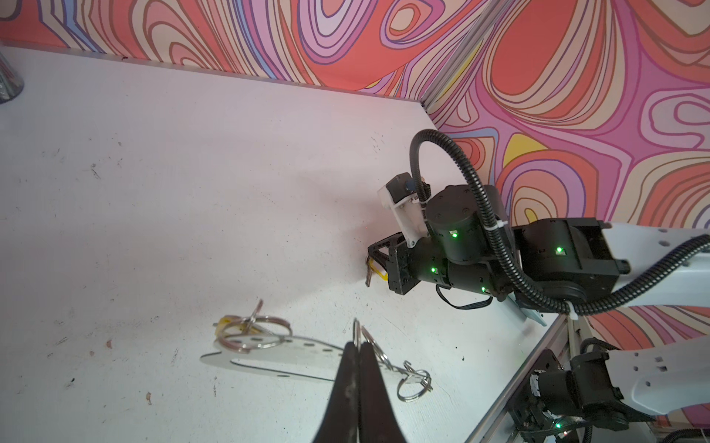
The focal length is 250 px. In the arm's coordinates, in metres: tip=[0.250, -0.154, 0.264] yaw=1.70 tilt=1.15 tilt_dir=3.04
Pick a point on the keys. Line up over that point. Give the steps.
Keys: pixel (368, 277)
Where the gripper would land: (252, 394)
Gap right in the image ≈ 0.151 m
Gap up in the image ≈ 0.156 m
Image right, in the arm's axes = (cos(yaw), sin(yaw)) = (cos(1.70), sin(1.70)) = (-0.129, 0.992)
Image up, in the arm's axes = (-sin(yaw), cos(yaw)) = (-0.992, -0.129)
Move = gap right * image right + gap up * image up = 0.151 * (-0.129, 0.992) + 0.156 * (-0.992, -0.129) = (-0.174, 0.130) m
Goal = tip + move = (0.250, -0.154) + (-0.174, 0.130) = (0.076, -0.024) m
Length of the move = sqrt((-0.174)^2 + 0.130^2) = 0.217 m
Already lined up (within 0.02 m)? 0.217 >= 0.02, so no
